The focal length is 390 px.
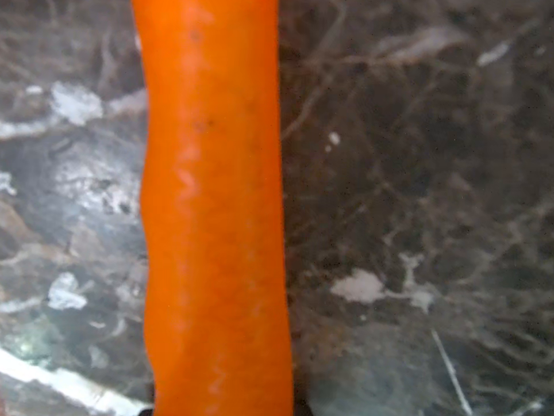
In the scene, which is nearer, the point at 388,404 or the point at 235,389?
the point at 235,389

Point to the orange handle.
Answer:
(211, 221)

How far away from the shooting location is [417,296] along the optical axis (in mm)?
84

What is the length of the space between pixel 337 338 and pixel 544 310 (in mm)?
41

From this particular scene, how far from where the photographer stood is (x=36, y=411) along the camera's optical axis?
3.75 inches

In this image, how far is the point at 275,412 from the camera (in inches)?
2.95

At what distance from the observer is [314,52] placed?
0.063 metres

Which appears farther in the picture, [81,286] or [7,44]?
[81,286]

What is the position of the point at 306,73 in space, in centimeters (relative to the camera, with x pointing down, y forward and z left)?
(-2.0, 6.5, -0.4)

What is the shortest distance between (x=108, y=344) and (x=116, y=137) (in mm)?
47

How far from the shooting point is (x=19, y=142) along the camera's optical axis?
0.066 meters

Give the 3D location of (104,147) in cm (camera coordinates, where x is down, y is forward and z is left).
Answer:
(-1.0, 6.7, 3.2)

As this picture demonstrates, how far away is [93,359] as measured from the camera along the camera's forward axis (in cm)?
8.8

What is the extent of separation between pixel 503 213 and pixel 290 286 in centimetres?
4.1

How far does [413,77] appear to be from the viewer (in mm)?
66

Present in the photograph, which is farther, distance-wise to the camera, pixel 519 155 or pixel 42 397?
pixel 42 397

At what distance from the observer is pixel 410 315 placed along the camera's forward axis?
0.280 feet

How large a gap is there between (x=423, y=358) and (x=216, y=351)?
0.165 ft
